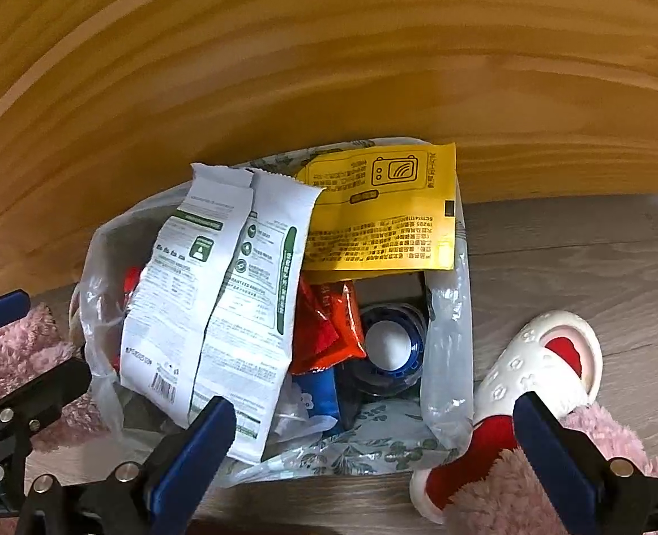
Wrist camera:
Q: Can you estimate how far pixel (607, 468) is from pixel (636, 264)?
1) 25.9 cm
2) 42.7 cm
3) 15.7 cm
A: 2
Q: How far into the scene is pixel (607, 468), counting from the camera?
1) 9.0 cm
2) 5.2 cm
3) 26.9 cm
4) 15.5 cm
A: 2
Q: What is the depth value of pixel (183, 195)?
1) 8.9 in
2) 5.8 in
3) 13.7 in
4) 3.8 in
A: 1
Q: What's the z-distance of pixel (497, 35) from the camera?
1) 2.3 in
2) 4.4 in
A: 2
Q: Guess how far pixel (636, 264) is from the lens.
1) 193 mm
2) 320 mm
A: 2
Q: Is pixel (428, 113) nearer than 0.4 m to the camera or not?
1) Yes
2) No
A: 1
